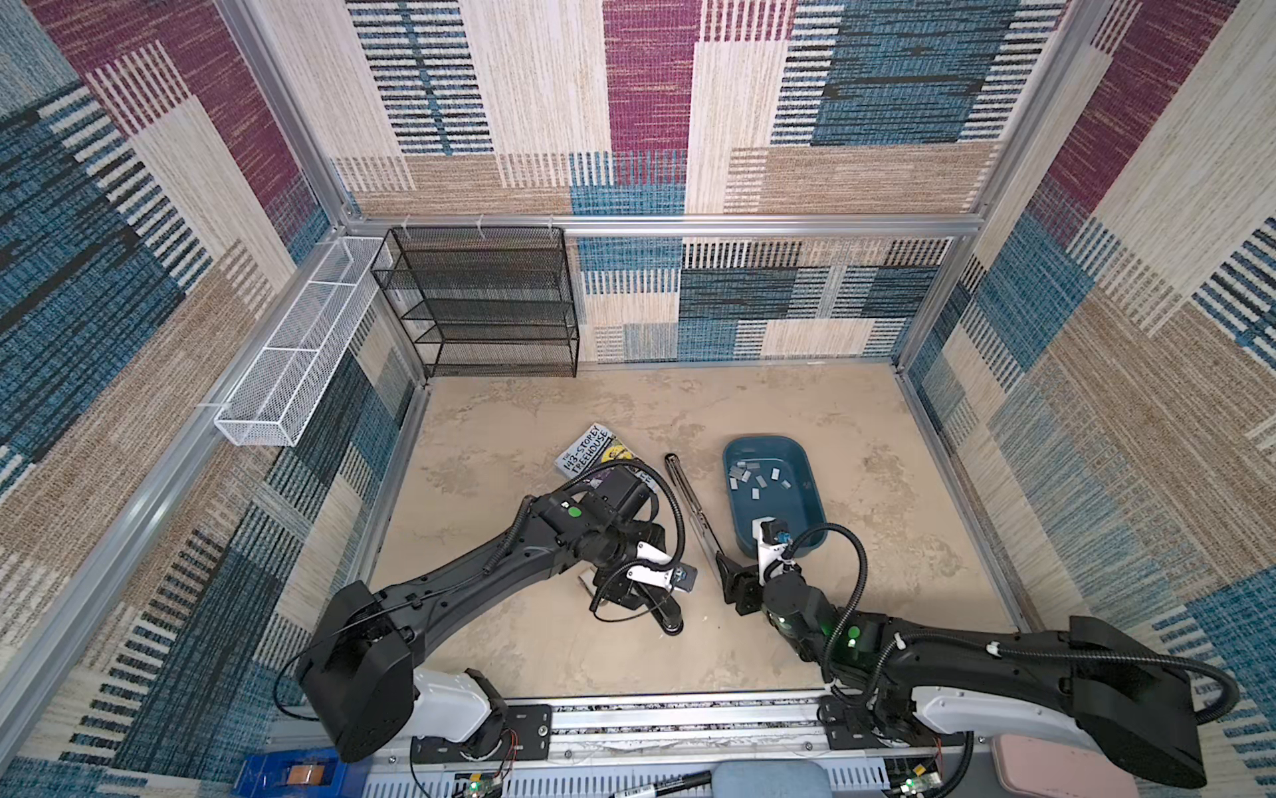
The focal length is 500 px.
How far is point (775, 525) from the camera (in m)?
0.712
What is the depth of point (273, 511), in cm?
77.2
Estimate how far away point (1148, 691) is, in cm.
45.9
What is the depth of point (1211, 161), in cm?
57.9
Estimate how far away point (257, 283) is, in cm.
75.5
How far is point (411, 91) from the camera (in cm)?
79.3
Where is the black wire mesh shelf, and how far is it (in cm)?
(474, 297), 112.3 cm
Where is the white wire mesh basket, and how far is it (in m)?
(265, 410), 0.704 m
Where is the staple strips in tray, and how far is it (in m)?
(741, 473), 1.027 m
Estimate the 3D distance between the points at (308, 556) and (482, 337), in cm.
56.7
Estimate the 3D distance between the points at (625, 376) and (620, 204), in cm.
40.8
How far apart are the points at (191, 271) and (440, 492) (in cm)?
53.7
